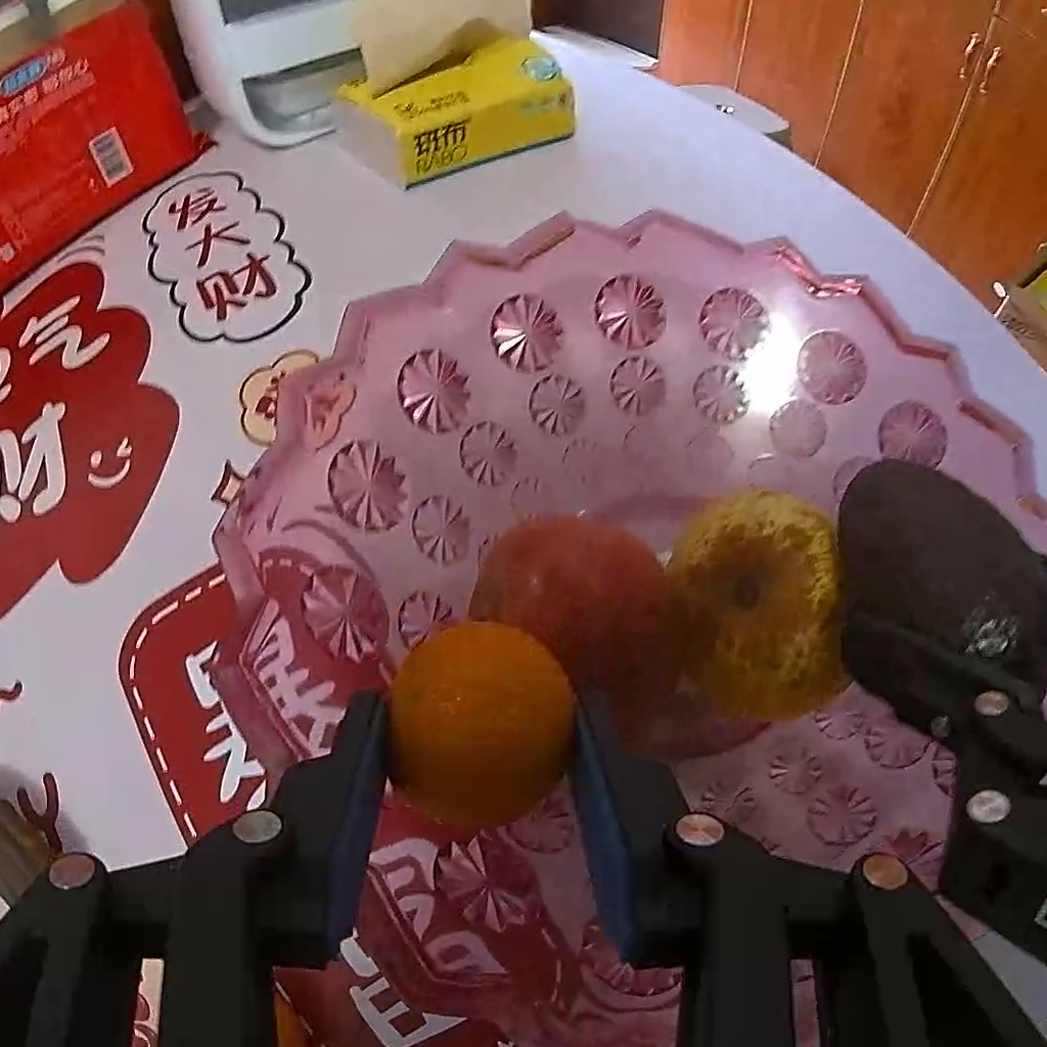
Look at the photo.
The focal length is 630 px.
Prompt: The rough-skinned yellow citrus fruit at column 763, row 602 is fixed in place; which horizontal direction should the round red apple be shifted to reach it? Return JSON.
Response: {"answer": "right"}

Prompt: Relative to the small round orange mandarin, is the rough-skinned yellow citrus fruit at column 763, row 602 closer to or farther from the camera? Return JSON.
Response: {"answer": "farther"}

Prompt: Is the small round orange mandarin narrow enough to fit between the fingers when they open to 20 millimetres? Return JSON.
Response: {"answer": false}

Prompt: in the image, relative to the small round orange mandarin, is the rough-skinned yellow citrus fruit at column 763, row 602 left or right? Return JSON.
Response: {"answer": "right"}

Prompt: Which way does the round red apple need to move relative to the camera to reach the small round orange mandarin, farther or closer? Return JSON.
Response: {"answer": "closer"}

